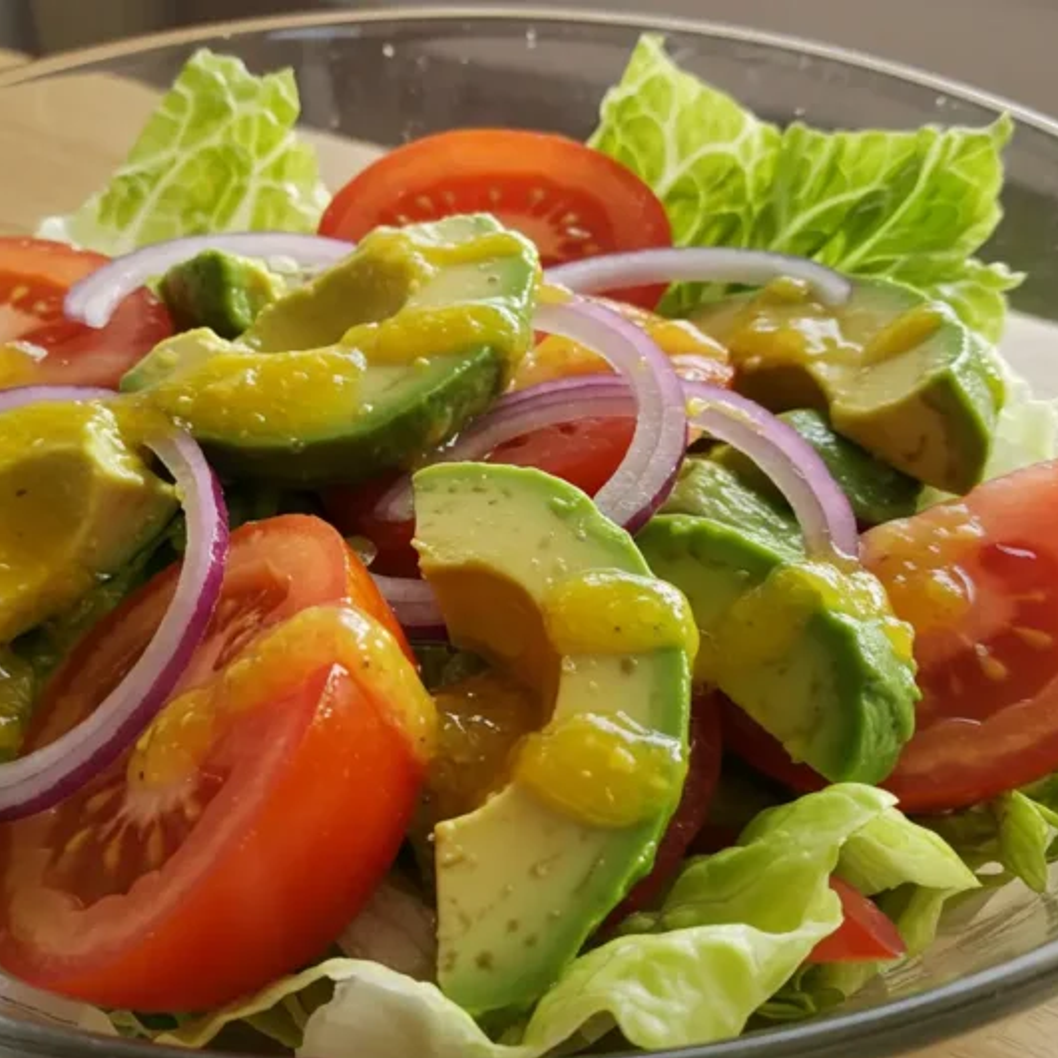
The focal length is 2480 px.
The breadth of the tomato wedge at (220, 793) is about 47 mm.
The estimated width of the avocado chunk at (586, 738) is 31 mm.
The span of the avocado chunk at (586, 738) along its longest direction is 64 mm.
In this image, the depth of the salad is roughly 328 mm.
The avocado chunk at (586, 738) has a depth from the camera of 299 mm.
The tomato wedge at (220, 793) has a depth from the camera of 302 mm.
